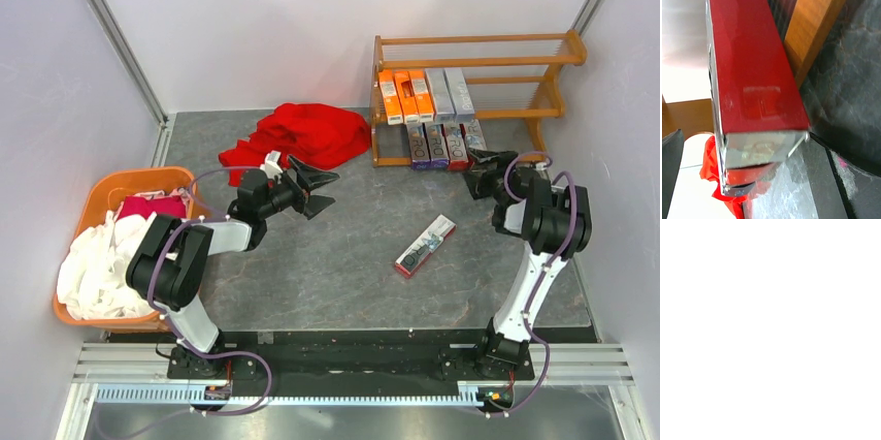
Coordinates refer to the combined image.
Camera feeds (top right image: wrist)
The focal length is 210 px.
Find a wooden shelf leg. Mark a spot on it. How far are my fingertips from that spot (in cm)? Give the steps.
Where the fingertips would meet: pixel (742, 135), depth ≈ 14.9 cm
Wooden shelf leg: pixel (818, 25), depth ≈ 9.3 cm
Ahead = object depth − fingertip depth = 9.3 − 14.9 = -5.6 cm
Right of the fingertips ≈ 3.5 cm
Down from the fingertips ≈ -5.7 cm
Straight-line distance = √(ahead² + right² + down²) = √((-5.6)² + 3.5² + (-5.7)²) = 8.7 cm
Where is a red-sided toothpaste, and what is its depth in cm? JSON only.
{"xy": [751, 68], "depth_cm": 10.6}
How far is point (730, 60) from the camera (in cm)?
10.8
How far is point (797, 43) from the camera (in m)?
0.110
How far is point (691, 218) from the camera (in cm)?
93.8
